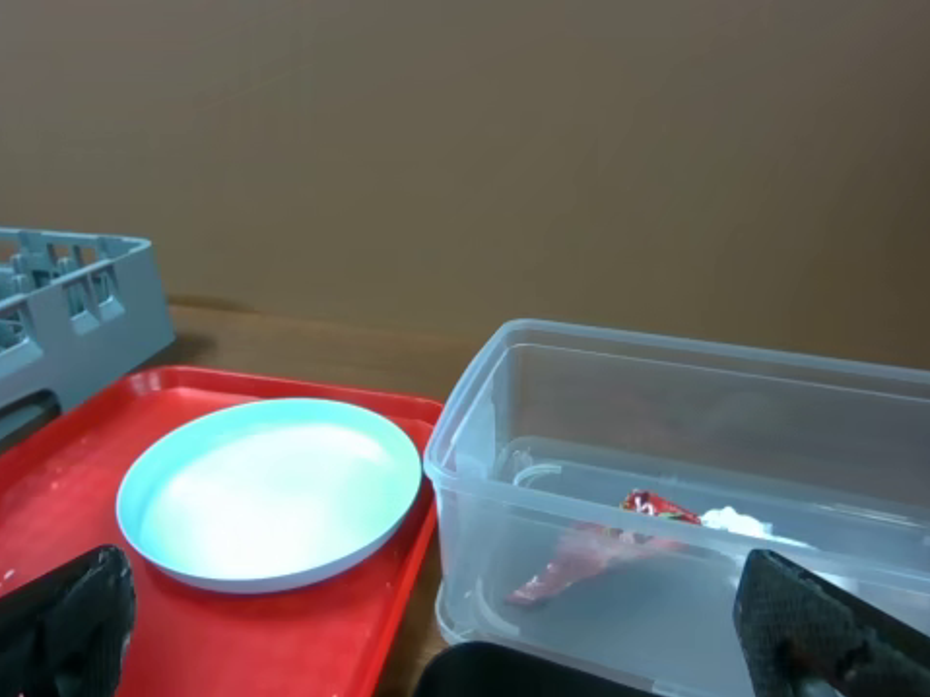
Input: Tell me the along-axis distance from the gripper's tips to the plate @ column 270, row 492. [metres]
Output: 0.255 m.
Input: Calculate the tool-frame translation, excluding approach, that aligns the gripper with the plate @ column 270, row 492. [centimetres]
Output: Left: 10.7 cm and down: 18.0 cm.
